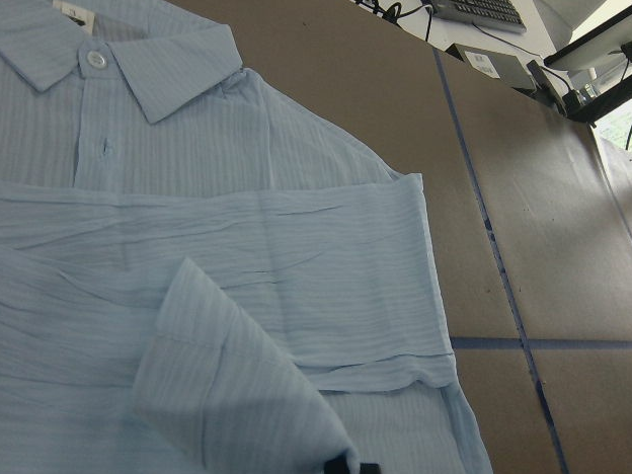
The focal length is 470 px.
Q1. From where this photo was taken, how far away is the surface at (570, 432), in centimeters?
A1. 43.6

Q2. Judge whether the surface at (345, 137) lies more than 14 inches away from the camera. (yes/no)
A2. Yes.

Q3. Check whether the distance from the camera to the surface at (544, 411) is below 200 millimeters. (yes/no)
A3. No.

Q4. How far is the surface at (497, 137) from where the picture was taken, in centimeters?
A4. 61.9

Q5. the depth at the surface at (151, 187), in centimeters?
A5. 29.6

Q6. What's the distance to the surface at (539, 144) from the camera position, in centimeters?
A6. 69.3

